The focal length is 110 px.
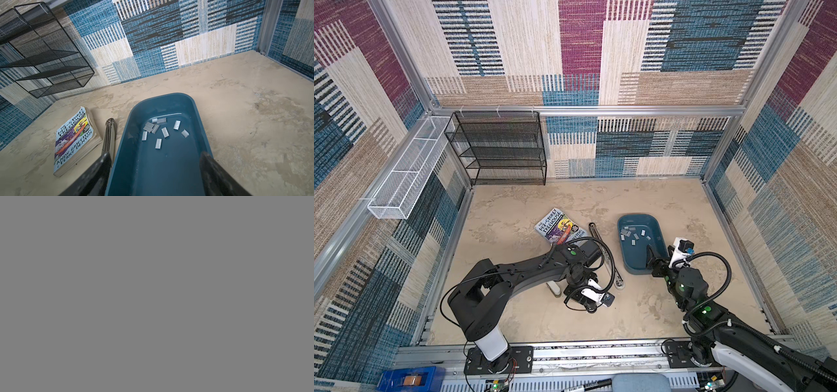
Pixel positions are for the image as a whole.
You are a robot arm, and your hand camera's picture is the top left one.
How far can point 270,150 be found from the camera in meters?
0.199

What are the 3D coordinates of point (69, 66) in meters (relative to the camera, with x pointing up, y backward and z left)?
(0.158, -0.606, 0.473)

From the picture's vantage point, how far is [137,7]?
0.450 metres

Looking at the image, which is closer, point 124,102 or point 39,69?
point 124,102

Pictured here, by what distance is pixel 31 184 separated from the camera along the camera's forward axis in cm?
30.2

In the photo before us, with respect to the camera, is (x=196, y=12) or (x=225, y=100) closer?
(x=225, y=100)

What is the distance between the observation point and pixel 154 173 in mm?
225

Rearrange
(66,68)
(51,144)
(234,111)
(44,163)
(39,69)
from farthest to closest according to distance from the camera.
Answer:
(39,69) > (66,68) > (51,144) > (44,163) > (234,111)

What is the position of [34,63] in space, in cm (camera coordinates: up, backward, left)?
(17.1, -60.3, 66.3)

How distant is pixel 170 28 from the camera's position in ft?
1.586

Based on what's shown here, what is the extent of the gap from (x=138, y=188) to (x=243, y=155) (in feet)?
0.674

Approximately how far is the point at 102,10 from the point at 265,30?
2.163 feet

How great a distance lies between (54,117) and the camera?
21.74 inches

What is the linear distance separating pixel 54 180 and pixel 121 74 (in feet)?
1.560

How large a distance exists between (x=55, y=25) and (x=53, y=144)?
1.556 ft

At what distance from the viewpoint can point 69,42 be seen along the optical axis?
21.58 inches

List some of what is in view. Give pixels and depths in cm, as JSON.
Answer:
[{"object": "book", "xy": [74, 135], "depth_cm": 35.6}, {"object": "staples", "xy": [165, 132], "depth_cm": 28.2}, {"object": "blue tray", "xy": [128, 125], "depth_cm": 26.2}, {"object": "open stapler", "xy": [109, 137], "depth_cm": 30.6}]

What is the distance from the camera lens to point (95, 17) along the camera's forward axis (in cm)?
48.1
